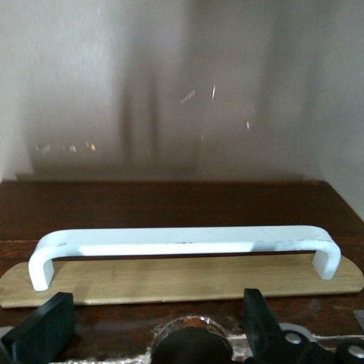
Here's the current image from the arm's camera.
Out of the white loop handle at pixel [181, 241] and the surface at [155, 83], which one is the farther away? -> the surface at [155, 83]
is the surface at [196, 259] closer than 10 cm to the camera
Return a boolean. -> false
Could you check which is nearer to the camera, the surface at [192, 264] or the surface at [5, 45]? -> the surface at [192, 264]
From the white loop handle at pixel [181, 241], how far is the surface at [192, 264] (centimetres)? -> 3.2 cm
